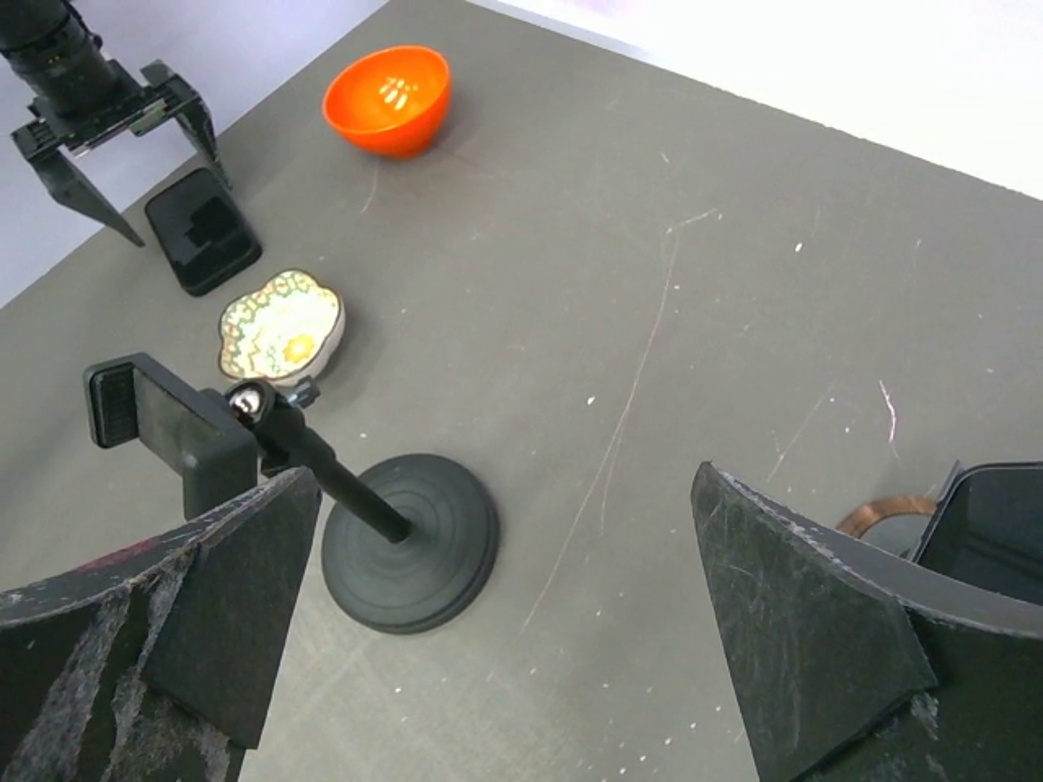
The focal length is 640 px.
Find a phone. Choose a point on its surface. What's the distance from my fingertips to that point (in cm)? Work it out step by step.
Where the fingertips would meet: at (505, 483), depth: about 14.9 cm
Phone: at (207, 240), depth: about 56.8 cm
Forward = object depth - fingertip depth = 56.8 - 14.9 = 41.9 cm
Right of the fingertips: about -27.7 cm
Down from the fingertips: about -16.0 cm
Distance = sqrt(forward^2 + right^2 + down^2) = sqrt(41.9^2 + (-27.7)^2 + (-16.0)^2) = 52.7 cm
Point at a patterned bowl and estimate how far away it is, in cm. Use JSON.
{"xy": [284, 329], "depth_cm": 50.0}
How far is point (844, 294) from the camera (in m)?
0.424
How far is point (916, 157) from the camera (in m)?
0.467
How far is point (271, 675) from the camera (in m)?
0.122
